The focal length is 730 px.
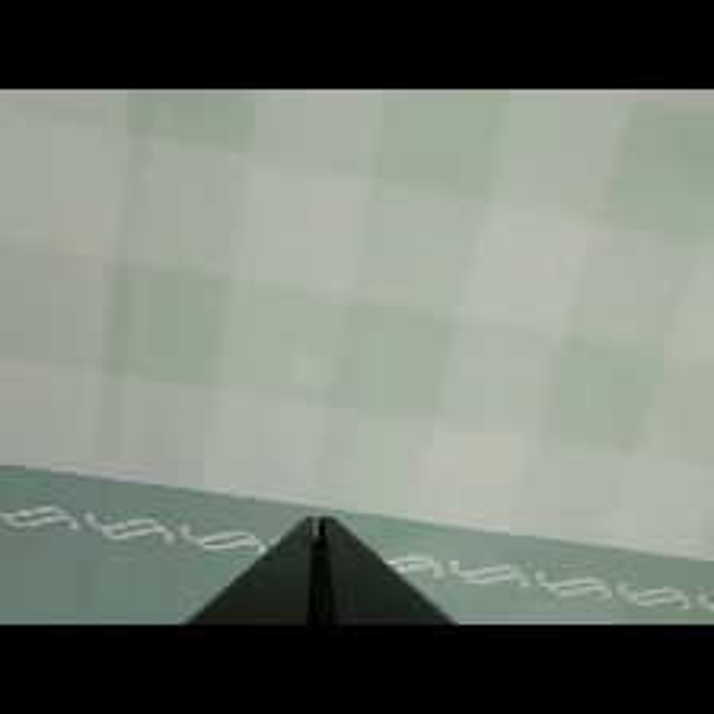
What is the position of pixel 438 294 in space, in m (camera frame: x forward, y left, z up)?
(0.268, -0.047, 0.037)

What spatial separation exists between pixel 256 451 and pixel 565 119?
16.2 cm

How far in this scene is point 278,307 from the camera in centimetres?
26.5

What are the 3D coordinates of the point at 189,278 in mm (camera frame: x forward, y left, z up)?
(259, 43, 42)

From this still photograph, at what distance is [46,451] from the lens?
27.5 cm

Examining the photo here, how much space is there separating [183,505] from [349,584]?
14.9cm

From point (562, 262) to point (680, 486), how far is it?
11.1 centimetres

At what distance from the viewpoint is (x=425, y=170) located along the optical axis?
0.833ft

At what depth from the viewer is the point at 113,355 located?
10.47 inches

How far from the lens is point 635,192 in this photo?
0.26 metres

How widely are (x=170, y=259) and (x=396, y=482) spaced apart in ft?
0.40

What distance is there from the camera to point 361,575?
0.504 feet

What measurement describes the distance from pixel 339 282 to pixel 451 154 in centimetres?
5.8

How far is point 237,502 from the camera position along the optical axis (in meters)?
0.29

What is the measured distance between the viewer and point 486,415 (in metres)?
0.28

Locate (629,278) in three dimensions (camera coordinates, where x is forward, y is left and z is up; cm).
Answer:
(27.3, -11.9, 4.4)

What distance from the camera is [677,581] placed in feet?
1.04

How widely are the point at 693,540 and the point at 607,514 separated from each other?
42 millimetres
